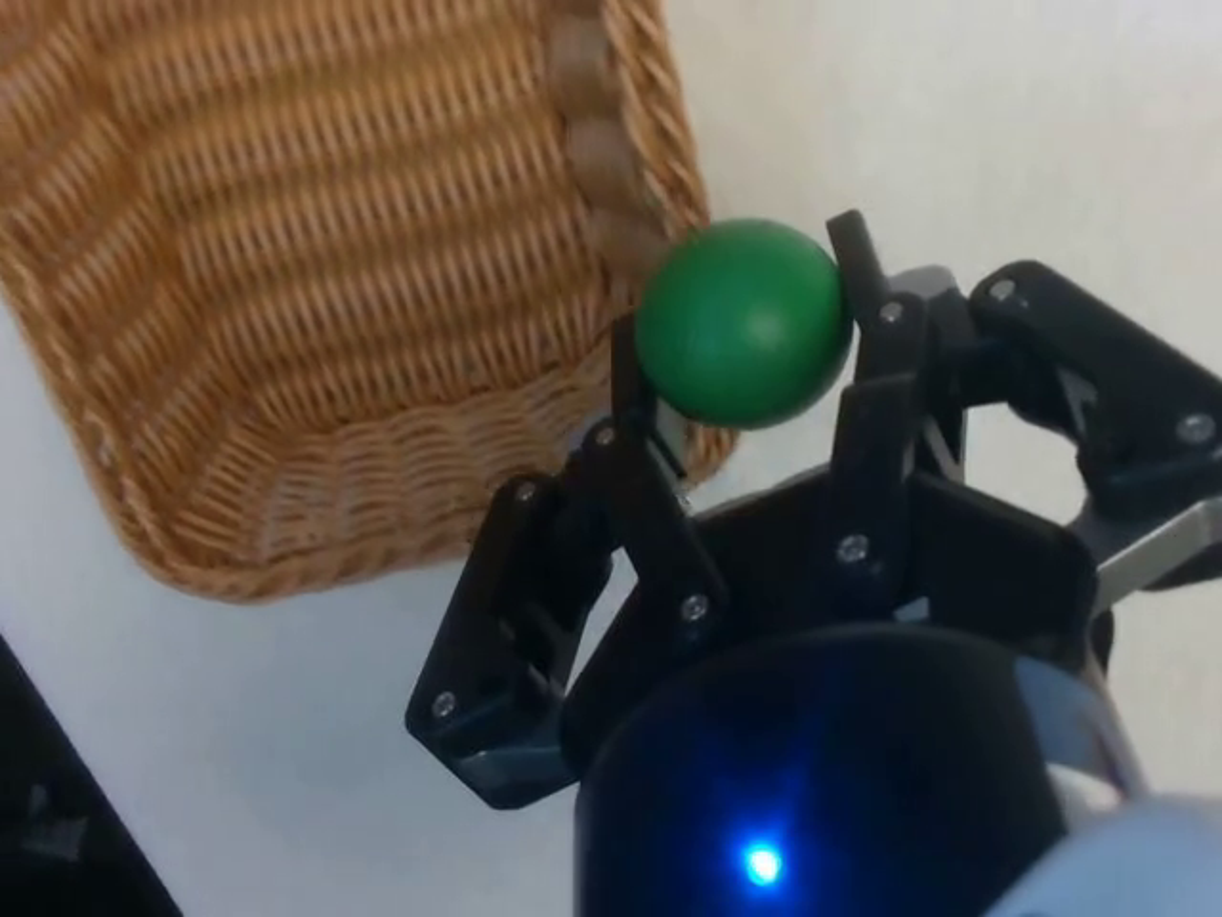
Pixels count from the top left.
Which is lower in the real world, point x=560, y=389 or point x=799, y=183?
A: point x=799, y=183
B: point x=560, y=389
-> A: point x=799, y=183
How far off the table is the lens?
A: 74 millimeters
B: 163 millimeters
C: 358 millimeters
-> C: 358 millimeters
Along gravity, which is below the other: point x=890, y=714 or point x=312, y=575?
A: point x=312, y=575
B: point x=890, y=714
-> A: point x=312, y=575
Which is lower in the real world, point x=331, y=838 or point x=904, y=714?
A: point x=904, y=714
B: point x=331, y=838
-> B: point x=331, y=838
